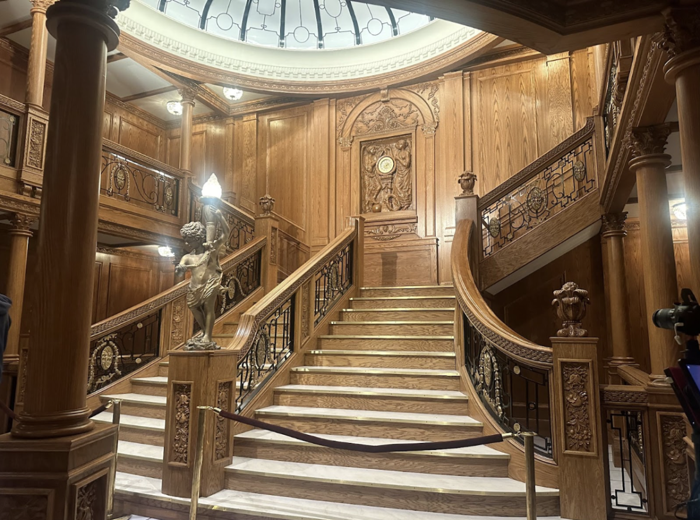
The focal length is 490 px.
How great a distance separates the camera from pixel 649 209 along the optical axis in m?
4.34

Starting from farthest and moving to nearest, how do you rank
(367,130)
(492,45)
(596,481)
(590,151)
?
(367,130) → (492,45) → (590,151) → (596,481)

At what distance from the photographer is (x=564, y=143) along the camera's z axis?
6285 millimetres

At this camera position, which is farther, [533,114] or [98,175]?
[533,114]

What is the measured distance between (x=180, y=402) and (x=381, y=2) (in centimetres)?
315

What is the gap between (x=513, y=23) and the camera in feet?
10.2

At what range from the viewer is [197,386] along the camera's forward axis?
3.77m

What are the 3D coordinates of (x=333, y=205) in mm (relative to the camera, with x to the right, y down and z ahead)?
(-317, -1045, 9367)

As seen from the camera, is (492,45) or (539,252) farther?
(492,45)

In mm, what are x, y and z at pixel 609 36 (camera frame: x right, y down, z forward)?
(1746, -1501, 3303)

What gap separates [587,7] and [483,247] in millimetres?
3594

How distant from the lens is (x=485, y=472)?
11.8ft

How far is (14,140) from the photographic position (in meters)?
6.11

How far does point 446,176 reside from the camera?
8.59m

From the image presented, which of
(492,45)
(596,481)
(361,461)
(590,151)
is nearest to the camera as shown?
(596,481)

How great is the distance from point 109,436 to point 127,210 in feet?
18.5

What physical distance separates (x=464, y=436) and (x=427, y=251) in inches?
191

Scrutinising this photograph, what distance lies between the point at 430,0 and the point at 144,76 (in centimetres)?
754

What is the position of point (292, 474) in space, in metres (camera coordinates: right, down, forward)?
(-0.43, 1.60, 3.66)

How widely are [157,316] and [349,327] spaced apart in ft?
8.31

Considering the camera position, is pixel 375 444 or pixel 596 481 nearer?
pixel 596 481

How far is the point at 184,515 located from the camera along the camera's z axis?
3494 mm

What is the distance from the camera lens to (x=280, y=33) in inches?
383
